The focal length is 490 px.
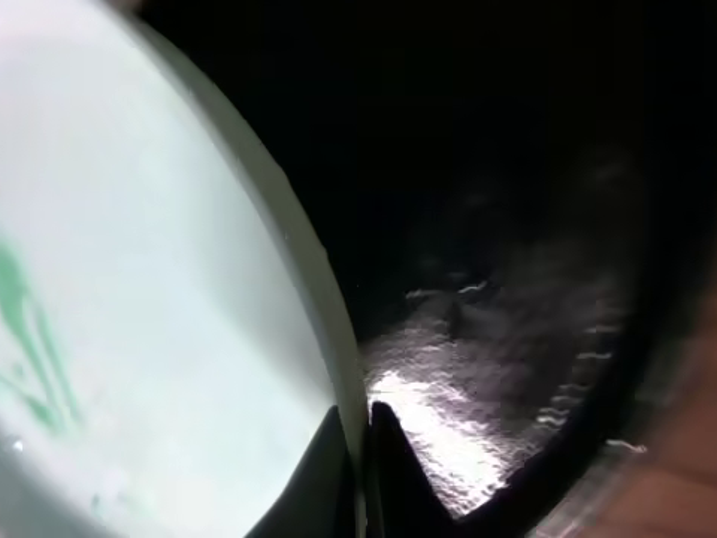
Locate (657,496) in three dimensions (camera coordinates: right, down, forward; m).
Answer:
(0.097, 0.074, 0.157)

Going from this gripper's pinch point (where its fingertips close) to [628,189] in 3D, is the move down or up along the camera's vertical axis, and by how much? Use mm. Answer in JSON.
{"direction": "up", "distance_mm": 57}

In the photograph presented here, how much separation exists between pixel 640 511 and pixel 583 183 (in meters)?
0.111

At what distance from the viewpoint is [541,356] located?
15.4cm

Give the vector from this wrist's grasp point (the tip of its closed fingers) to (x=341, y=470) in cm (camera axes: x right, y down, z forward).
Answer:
(-0.1, -0.6, -2.6)

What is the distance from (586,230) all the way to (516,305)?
30 mm

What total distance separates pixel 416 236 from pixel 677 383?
9.1cm

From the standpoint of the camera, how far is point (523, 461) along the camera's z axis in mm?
164

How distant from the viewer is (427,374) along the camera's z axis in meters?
0.165

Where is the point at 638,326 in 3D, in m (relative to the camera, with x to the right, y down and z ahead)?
(0.084, 0.017, 0.145)

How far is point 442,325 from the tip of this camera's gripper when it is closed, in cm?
7.3

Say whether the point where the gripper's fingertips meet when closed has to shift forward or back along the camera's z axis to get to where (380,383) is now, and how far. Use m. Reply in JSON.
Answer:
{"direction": "forward", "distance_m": 0.076}

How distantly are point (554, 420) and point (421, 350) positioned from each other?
48 millimetres

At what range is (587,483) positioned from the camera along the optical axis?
0.529 ft

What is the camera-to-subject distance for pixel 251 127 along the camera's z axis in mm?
154

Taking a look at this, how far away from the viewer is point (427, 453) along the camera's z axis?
0.172 meters

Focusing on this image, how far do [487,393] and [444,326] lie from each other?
0.089ft

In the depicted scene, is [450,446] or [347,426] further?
[450,446]

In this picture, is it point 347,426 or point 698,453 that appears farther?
point 698,453

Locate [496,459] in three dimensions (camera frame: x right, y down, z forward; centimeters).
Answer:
(4.7, 6.5, 16.7)

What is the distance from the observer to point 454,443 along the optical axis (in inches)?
6.65

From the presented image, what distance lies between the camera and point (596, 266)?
0.469 ft

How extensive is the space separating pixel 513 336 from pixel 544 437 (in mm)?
36

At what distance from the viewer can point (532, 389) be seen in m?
0.157
